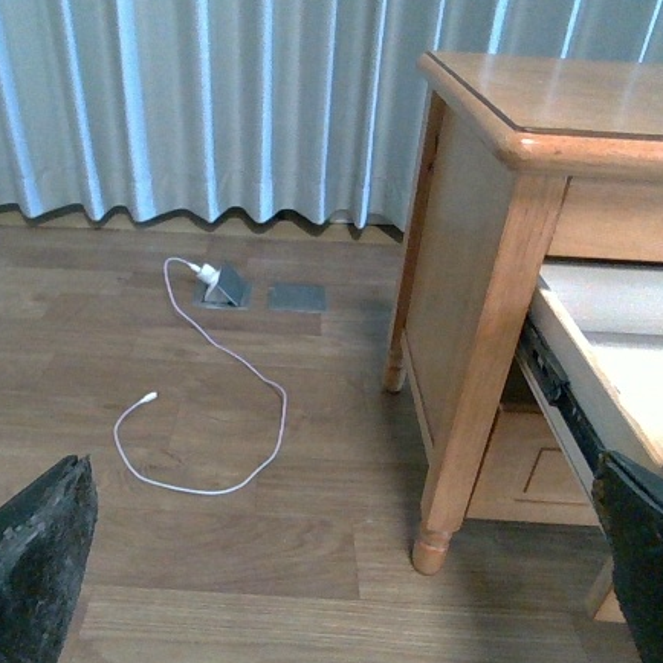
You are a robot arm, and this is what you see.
Q: Fingertips: closer than 30 cm to the nightstand at column 504, row 258? Reply YES or NO.
A: NO
